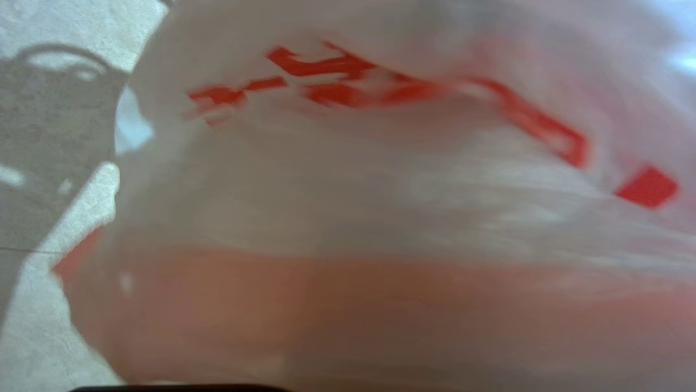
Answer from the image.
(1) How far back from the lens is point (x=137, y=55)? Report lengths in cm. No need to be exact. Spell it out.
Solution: Thirty centimetres.
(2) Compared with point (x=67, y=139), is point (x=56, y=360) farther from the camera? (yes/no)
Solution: Yes.
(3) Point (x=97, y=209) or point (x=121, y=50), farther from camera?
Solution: Point (x=97, y=209).
